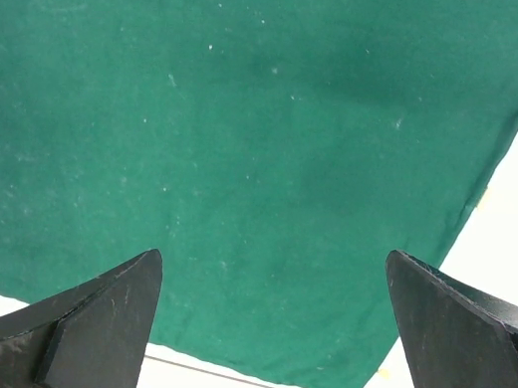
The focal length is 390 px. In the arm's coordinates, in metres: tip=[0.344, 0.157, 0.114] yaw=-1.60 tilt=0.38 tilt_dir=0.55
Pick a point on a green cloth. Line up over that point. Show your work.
Green cloth: pixel (276, 124)
Where the gripper would land: (310, 152)
Error right in the picture ≈ -0.019 m
Error up in the picture ≈ 0.015 m
Picture right, in the arm's axes = (cos(yaw), sin(yaw)) = (cos(-1.60), sin(-1.60)) = (-0.029, -1.000)
Picture up, in the arm's axes = (-sin(yaw), cos(yaw)) = (1.000, -0.029)
Move = error right · picture right + error up · picture up = -0.019 · (-0.029, -1.000) + 0.015 · (1.000, -0.029) = (0.016, 0.019) m
New position = tip + move = (0.344, 0.157) + (0.016, 0.019) = (0.360, 0.176) m
Distance to move = √(0.016² + 0.019²) = 0.025 m
Lined up before moving (within 0.02 m)? 0.025 ≥ 0.02, so no
